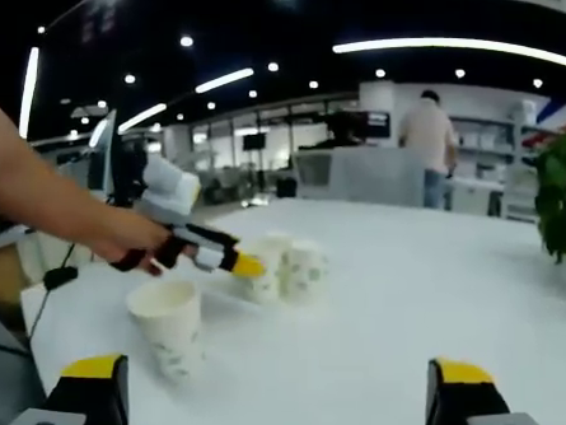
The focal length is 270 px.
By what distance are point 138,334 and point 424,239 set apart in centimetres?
66.3

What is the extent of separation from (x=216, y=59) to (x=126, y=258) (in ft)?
14.97

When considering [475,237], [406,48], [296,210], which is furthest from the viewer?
[406,48]

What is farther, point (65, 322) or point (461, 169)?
point (461, 169)

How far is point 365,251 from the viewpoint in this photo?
1.882 feet

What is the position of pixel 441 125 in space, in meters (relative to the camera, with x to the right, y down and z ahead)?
(1.390, -0.801, 1.993)

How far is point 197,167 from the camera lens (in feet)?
18.93

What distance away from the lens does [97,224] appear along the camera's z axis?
0.849 feet

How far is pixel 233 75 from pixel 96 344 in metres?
4.79

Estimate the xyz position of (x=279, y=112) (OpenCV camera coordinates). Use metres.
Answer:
(-0.072, -2.260, 5.800)

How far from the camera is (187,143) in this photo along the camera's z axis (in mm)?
5638

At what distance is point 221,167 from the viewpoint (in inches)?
231.78

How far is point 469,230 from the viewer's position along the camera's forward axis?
0.69 metres

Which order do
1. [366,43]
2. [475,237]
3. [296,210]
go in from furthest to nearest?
1. [366,43]
2. [296,210]
3. [475,237]

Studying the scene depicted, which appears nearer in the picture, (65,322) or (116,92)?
(65,322)

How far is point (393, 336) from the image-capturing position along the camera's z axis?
280 mm

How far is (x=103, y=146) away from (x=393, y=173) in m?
1.07

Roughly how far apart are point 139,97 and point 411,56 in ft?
17.77

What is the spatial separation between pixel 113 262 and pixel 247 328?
0.19 metres

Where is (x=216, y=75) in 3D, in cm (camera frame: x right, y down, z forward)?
(-122.8, -265.7, 460.1)

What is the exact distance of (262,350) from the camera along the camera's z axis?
274 mm

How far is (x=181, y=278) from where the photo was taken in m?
0.48

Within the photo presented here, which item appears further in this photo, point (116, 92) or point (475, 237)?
point (116, 92)
